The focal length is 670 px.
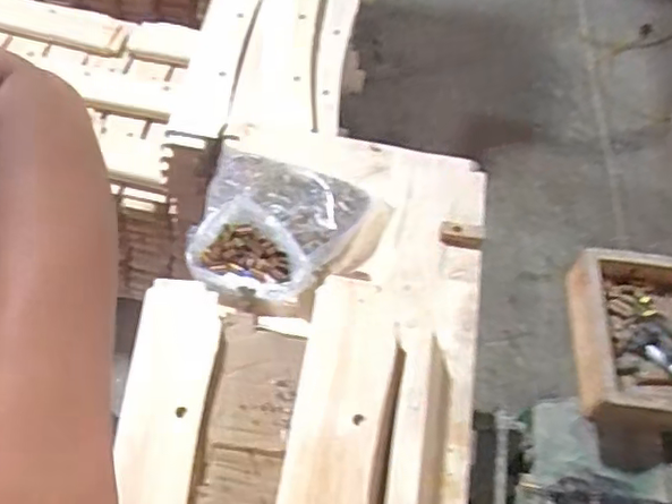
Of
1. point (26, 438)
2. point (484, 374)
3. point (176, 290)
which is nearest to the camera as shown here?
point (26, 438)

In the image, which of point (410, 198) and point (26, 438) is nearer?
point (26, 438)

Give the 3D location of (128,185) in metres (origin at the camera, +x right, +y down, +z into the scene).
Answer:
(-0.378, -0.121, 1.210)

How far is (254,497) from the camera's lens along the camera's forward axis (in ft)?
2.079

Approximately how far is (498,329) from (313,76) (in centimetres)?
84.5

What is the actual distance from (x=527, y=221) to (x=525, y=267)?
0.134m

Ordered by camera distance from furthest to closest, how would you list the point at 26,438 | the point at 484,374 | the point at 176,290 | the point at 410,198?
the point at 484,374 → the point at 410,198 → the point at 176,290 → the point at 26,438

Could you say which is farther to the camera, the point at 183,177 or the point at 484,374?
the point at 484,374

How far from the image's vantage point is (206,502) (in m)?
0.627

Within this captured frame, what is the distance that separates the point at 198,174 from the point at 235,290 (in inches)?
16.12

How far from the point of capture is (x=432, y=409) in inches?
27.60

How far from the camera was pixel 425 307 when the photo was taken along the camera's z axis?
807mm

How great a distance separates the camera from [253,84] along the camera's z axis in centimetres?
120.1

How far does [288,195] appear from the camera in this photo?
33.86 inches

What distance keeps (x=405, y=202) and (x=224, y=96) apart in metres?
0.460

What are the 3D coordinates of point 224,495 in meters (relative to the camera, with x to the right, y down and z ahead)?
(-0.108, 0.237, 0.631)

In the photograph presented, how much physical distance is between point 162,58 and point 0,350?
1339mm

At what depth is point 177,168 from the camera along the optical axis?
110.6 cm

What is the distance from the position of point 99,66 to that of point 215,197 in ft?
2.471

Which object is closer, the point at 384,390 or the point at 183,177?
the point at 384,390

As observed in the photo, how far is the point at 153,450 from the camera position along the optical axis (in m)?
0.641

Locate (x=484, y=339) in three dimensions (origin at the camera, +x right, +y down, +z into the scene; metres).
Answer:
(0.362, 0.219, 1.693)

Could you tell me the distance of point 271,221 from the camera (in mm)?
776
